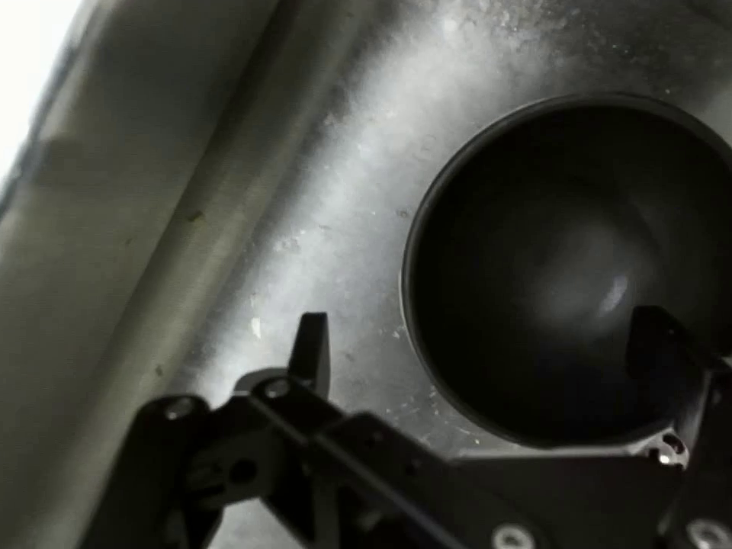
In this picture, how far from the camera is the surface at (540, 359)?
Around 0.214 m.
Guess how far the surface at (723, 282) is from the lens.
About 0.195 m from the camera.
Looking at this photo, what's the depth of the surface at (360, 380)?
It's 0.236 m away.
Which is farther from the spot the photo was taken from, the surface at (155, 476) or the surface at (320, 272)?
That would be the surface at (320, 272).
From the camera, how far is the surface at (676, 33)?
Looks like 0.207 m.
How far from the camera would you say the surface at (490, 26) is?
It's 0.212 m away.
